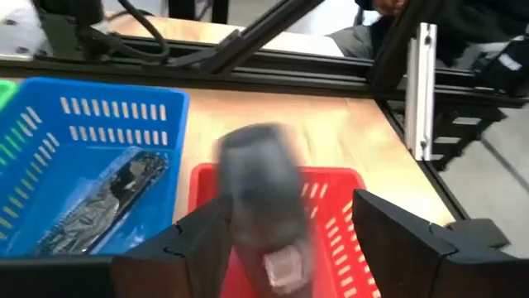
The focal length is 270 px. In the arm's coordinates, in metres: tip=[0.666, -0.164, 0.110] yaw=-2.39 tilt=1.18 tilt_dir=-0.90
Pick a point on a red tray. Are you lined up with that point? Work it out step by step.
Red tray: pixel (335, 217)
Going straight down, the gripper lands at: (253, 288)
Offset right in the image ~ 0.054 m
Offset up in the image ~ 0.041 m
Image right, in the arm's axes = (cos(yaw), sin(yaw)) = (cos(-2.39), sin(-2.39)) = (-0.731, -0.683)
Image up, in the arm's axes = (-sin(yaw), cos(yaw)) = (0.683, -0.731)
Move = offset right * image right + offset up * image up = 0.054 * (-0.731, -0.683) + 0.041 * (0.683, -0.731) = (-0.011, -0.067) m
New position = tip + move = (0.666, -0.164) + (-0.011, -0.067) = (0.655, -0.231) m
Distance to move = sqrt((-0.011)**2 + (-0.067)**2) = 0.068 m
Lined up (within 0.02 m)? 0.068 >= 0.02, so no
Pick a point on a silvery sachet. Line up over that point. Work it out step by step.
Silvery sachet: pixel (105, 197)
Going straight down, the gripper lands at: (253, 288)
Offset right in the image ~ -0.110 m
Offset up in the image ~ 0.048 m
Image right, in the arm's axes = (cos(yaw), sin(yaw)) = (cos(-2.39), sin(-2.39)) = (-0.731, -0.683)
Image up, in the arm's axes = (-sin(yaw), cos(yaw)) = (0.683, -0.731)
Move = offset right * image right + offset up * image up = -0.110 * (-0.731, -0.683) + 0.048 * (0.683, -0.731) = (0.113, 0.040) m
New position = tip + move = (0.666, -0.164) + (0.113, 0.040) = (0.779, -0.124) m
Distance to move = sqrt(0.113**2 + 0.040**2) = 0.120 m
Lined up before moving (within 0.02 m)? 0.120 >= 0.02, so no
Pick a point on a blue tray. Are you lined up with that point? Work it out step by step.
Blue tray: pixel (124, 108)
Going straight down, the gripper lands at: (253, 288)
Offset right in the image ~ -0.112 m
Offset up in the image ~ 0.104 m
Image right, in the arm's axes = (cos(yaw), sin(yaw)) = (cos(-2.39), sin(-2.39)) = (-0.731, -0.683)
Image up, in the arm's axes = (-sin(yaw), cos(yaw)) = (0.683, -0.731)
Move = offset right * image right + offset up * image up = -0.112 * (-0.731, -0.683) + 0.104 * (0.683, -0.731) = (0.153, 0.000) m
New position = tip + move = (0.666, -0.164) + (0.153, 0.000) = (0.819, -0.164) m
Distance to move = sqrt(0.153**2 + 0.000**2) = 0.153 m
Lined up (within 0.02 m)? 0.153 >= 0.02, so no
